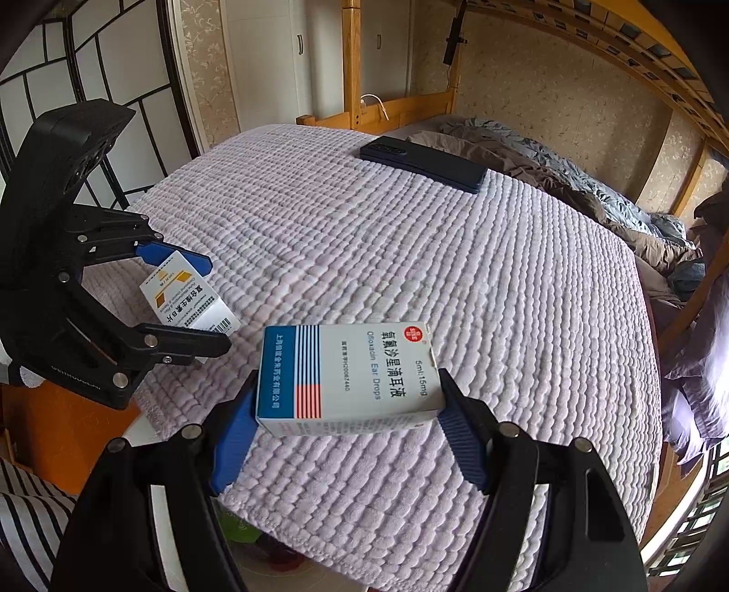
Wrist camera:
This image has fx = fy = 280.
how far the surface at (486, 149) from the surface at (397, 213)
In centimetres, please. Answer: About 115.9 cm apart.
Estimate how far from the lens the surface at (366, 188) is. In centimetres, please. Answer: It's 28.4 cm away.
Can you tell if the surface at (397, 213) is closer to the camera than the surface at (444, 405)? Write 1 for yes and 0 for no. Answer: 0
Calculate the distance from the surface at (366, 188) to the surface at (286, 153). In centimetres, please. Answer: Approximately 16.0 cm.
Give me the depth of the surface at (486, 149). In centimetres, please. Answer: Roughly 103.5 cm.
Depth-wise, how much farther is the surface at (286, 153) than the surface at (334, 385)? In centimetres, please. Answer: It's 25.3 cm farther away.
